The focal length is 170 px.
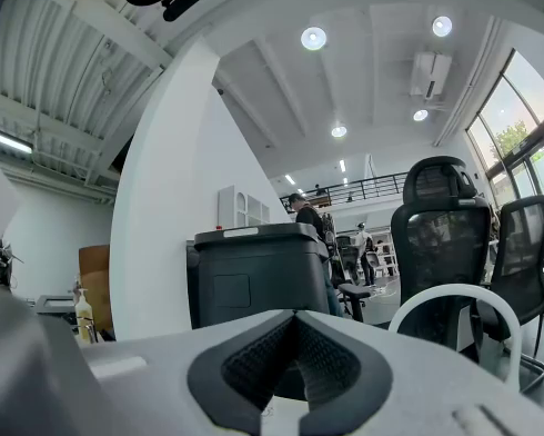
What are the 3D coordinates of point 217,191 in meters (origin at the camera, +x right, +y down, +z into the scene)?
(-0.694, -0.329, 2.099)

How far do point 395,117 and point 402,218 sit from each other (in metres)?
5.777

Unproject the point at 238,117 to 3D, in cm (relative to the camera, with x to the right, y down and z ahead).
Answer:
(-109.4, -305.4, 476.7)

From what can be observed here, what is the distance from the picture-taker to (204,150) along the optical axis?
202.2 centimetres

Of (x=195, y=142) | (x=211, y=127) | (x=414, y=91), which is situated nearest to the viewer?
(x=195, y=142)

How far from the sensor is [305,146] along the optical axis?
5486mm

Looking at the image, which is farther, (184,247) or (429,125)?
(429,125)

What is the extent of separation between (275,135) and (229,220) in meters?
4.620

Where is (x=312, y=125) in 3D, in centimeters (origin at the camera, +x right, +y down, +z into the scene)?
(123.1, -302.9, 496.6)

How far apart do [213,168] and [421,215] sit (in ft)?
7.233

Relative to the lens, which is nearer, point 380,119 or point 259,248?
point 259,248

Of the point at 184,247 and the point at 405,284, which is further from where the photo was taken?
the point at 184,247

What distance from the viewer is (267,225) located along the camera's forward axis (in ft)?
1.852

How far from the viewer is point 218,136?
2306mm

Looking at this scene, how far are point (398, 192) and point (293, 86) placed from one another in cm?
444.4

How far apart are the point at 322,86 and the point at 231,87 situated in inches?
95.35

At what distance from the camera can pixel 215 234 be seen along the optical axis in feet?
1.966

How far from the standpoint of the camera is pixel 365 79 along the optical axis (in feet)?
10.587

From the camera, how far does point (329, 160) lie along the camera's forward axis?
211.51 inches

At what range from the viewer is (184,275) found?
0.596m

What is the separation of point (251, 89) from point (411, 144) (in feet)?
17.319

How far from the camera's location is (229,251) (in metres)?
0.628

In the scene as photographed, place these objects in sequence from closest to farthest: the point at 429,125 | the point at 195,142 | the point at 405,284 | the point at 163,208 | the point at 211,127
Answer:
the point at 405,284 < the point at 163,208 < the point at 195,142 < the point at 211,127 < the point at 429,125
